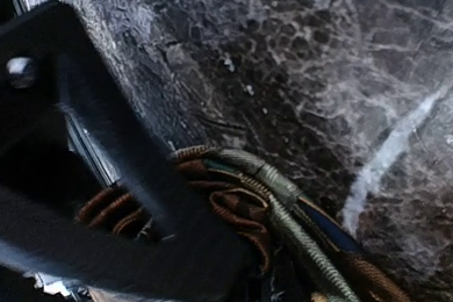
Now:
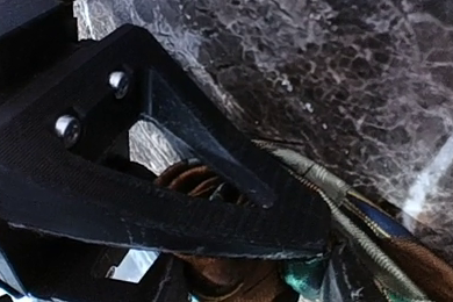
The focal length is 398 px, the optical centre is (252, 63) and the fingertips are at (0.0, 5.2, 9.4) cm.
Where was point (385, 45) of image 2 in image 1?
[324, 24]
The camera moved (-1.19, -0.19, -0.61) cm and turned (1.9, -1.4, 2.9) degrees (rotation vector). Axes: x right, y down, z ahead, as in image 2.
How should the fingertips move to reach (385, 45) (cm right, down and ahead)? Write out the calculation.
In image 1: (324, 24)
Lens distortion: small
With the camera's turn undone = (324, 24) rotated by (-1.9, 1.4, -2.9) degrees = (332, 33)
Parallax in x = 332 - 385 = -53 px
Pixels from centre = 332 - 252 = 80 px
Depth = (focal length * move right - pixels from centre * move ahead) / parallax = (398 * (-1.19) - 80 * (-0.61)) / (-53) = (-473.62 - (-48.8)) / (-53) = -424.82 / (-53) = 8.0 cm
Right of the camera = (x - centre x) * depth / focal length = (385 - 252) * 8.0 / 398 = 2.7 cm
Down from the camera = (y - centre y) * depth / focal length = (45 - 63) * 8.0 / 398 = -0.4 cm
From the fingertips = (right, down, depth) - fingertips = (2.7, -0.4, 8.0) - (0.0, 5.2, 9.4) = (2.7, -5.6, -1.4) cm
Between the fingers? no
